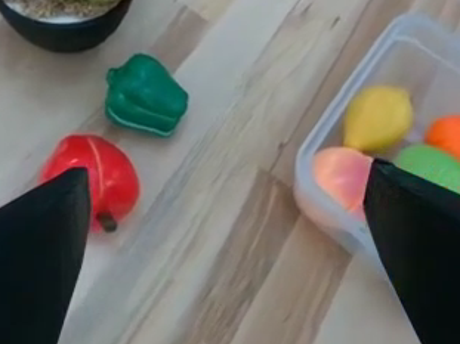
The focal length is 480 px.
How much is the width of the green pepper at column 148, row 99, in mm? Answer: 53 millimetres
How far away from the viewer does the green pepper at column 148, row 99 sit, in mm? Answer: 311 millimetres
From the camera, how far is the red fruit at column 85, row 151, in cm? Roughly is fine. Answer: 28 centimetres
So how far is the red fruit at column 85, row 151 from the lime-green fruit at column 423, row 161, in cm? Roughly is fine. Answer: 22 centimetres
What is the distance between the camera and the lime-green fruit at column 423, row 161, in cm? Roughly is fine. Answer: 31 centimetres
